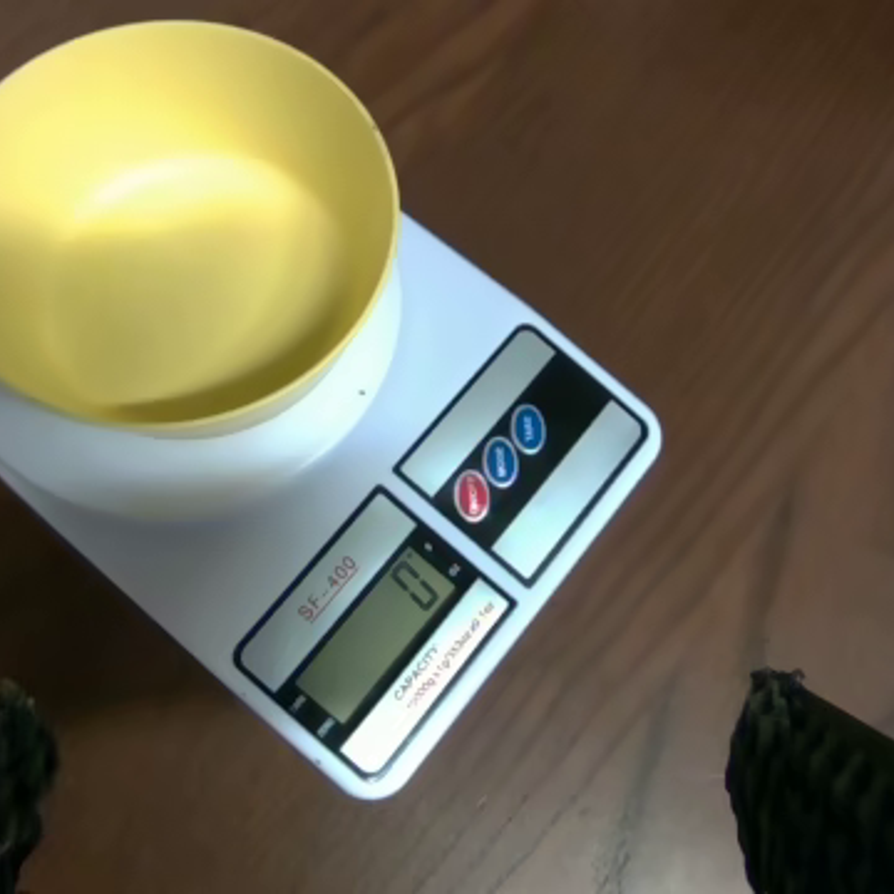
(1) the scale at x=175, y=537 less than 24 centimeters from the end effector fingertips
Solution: yes
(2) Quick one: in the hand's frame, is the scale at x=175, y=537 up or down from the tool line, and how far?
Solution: 5.6 centimeters down
